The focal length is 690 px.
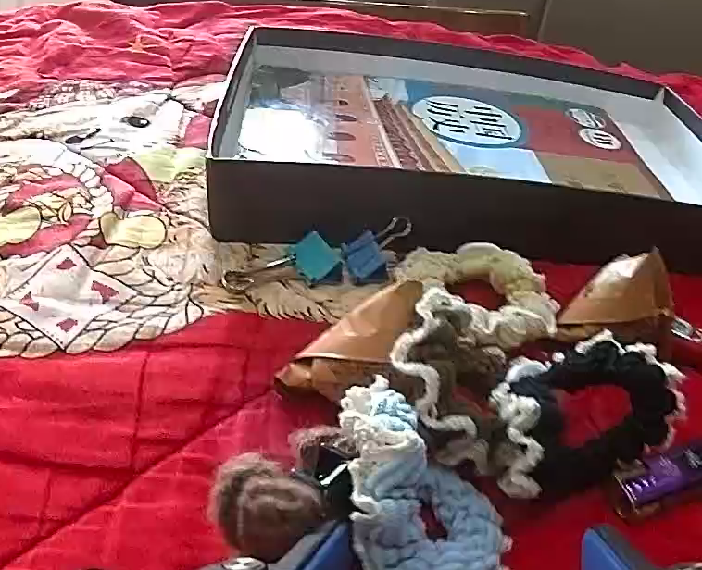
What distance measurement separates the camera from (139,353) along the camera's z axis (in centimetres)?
24.5

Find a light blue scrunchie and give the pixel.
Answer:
(431, 530)

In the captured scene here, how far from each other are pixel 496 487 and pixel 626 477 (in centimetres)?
4.4

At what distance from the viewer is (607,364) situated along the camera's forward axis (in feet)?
0.710

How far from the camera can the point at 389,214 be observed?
1.002 feet

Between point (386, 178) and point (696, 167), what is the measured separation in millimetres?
267

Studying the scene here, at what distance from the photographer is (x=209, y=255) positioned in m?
0.295

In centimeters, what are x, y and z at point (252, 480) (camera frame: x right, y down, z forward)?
(-2.4, 4.5, 15.7)

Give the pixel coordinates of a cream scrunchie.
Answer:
[491,269]

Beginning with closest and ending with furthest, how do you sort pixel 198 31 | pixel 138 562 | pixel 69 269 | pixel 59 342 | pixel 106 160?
1. pixel 138 562
2. pixel 59 342
3. pixel 69 269
4. pixel 106 160
5. pixel 198 31

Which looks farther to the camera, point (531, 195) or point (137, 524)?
point (531, 195)

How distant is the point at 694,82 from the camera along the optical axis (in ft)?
2.150

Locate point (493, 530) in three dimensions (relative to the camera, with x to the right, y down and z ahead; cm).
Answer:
(3.8, 6.7, 17.7)

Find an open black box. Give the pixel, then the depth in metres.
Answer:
(501, 224), 0.311 metres

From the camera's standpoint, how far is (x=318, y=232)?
1.014ft

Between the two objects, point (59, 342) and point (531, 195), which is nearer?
point (59, 342)

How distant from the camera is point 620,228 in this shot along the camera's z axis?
1.031ft

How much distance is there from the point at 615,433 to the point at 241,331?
0.459 ft

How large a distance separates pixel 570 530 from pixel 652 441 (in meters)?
0.041

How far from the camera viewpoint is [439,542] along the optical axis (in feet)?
0.568
